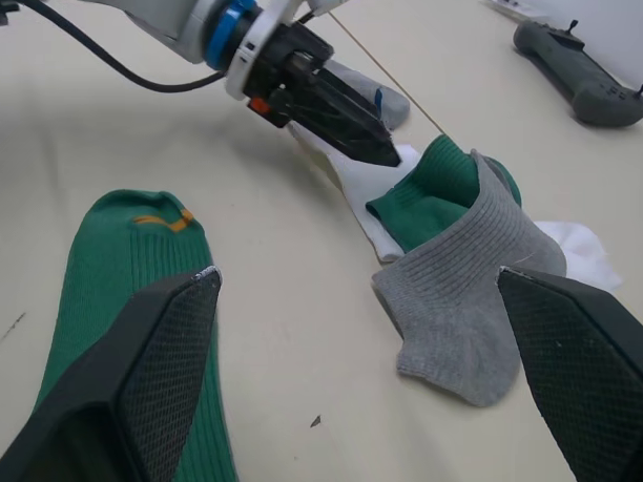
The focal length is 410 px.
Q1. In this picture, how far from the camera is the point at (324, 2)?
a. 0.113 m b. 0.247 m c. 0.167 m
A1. b

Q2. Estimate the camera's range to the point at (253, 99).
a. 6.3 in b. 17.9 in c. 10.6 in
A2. c

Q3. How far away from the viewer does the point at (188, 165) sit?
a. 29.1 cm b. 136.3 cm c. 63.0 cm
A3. a

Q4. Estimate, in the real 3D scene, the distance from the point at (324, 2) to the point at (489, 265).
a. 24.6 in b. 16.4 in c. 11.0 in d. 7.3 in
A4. d

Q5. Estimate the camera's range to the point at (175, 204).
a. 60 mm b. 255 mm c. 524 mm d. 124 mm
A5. b

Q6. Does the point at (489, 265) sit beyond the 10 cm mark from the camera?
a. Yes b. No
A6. a

